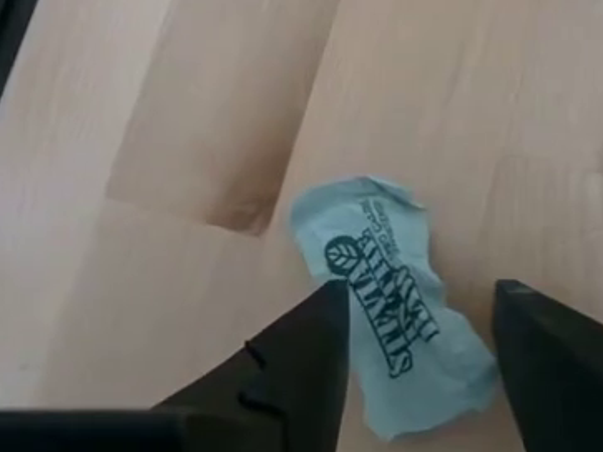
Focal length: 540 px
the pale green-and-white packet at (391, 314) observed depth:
11.1 cm
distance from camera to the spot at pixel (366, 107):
12.5 cm
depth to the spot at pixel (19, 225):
15.8 cm
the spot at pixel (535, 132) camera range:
11.0 cm
